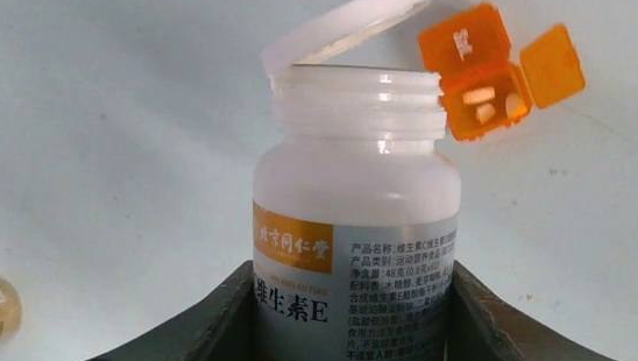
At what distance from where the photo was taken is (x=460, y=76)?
23.6cm

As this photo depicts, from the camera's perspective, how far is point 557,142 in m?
0.243

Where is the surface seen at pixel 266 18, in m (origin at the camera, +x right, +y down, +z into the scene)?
(-0.030, -0.096, 0.306)

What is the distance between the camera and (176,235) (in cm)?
34.2

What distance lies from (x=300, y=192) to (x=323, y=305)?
0.081 ft

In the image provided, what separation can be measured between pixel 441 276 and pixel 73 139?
0.335 meters

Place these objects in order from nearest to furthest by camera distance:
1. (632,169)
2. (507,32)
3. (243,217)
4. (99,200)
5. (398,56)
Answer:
(632,169) < (507,32) < (398,56) < (243,217) < (99,200)

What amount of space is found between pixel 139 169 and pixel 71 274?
0.341 ft

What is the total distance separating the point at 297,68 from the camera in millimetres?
107

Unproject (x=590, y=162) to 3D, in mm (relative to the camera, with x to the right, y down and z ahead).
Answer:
(134, -9, 237)

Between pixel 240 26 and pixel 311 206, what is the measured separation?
235mm

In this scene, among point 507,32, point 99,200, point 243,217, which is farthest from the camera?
point 99,200

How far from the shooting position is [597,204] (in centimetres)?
23.6

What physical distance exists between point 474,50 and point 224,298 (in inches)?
6.99

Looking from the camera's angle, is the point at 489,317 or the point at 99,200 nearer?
the point at 489,317

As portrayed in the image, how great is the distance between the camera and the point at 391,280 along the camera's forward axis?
10.5cm

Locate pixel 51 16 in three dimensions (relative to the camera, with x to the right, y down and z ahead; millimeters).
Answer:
(-187, -115, 376)

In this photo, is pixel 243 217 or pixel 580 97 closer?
pixel 580 97

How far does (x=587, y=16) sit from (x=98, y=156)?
31.8cm

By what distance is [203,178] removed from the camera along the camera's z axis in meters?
0.331

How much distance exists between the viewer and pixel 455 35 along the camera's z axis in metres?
0.238

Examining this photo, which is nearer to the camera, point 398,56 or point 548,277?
point 548,277

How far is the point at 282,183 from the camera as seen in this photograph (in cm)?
10.8
